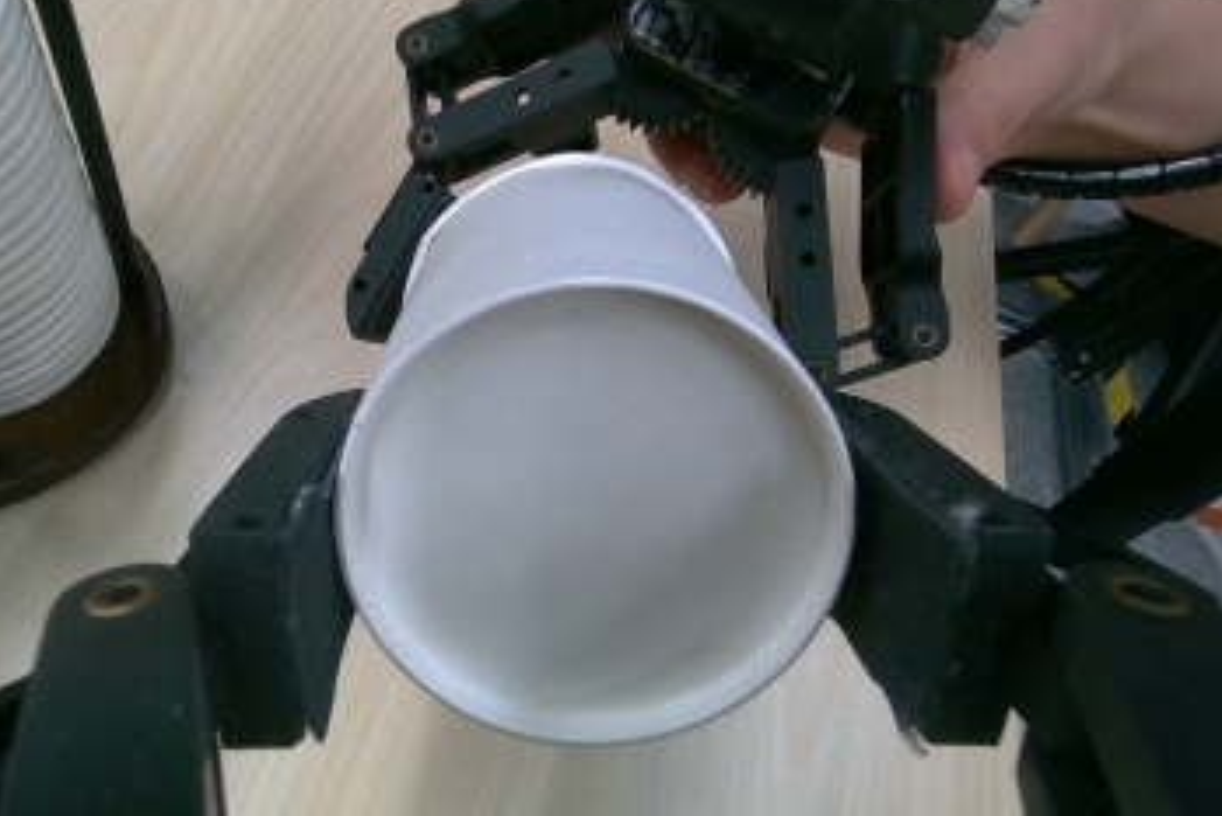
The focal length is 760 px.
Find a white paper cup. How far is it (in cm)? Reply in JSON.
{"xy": [596, 492], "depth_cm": 8.0}
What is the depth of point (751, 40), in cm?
15.3
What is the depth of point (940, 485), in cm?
7.5
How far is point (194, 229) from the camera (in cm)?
25.6
